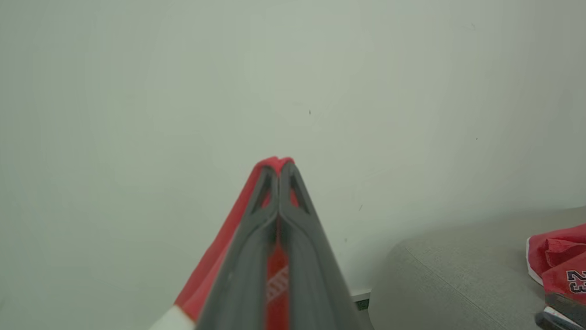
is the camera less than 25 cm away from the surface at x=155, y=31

No

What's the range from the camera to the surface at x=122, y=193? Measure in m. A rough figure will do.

0.56 m

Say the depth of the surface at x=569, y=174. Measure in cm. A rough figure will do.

105 cm

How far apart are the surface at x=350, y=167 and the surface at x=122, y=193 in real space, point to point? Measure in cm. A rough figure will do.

53 cm

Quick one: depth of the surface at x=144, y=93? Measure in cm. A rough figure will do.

52 cm

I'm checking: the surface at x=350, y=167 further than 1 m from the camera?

No

